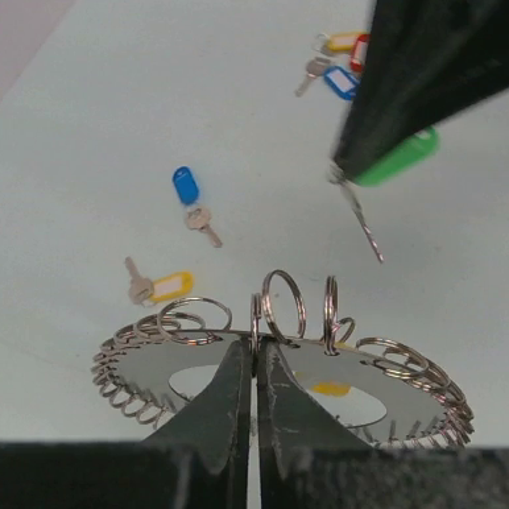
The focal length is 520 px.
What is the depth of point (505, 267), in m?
0.426
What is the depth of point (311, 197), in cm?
49.4
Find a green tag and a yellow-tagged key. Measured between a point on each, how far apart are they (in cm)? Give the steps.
Green tag: at (421, 145), depth ≈ 22.7 cm
Yellow-tagged key: at (174, 286), depth ≈ 48.2 cm
Gap across the image ≈ 16.3 cm
Depth gap = 48.2 - 22.7 = 25.5 cm
Total distance = √(gap across the image² + depth gap²) = √(16.3² + 25.5²) = 30.3 cm
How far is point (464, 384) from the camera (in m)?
0.399
